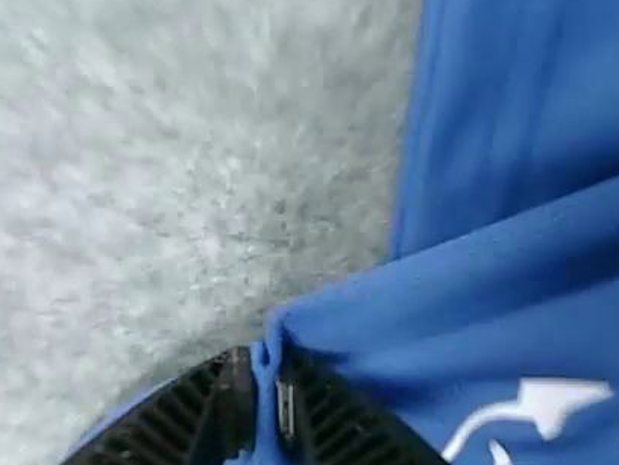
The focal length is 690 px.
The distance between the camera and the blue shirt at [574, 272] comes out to 12.3 centimetres.
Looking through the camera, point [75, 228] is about 12.6 centimetres away.
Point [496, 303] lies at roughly 12.5 centimetres from the camera.
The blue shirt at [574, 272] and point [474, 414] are 3.5 centimetres apart.
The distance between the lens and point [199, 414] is 11.3 centimetres.
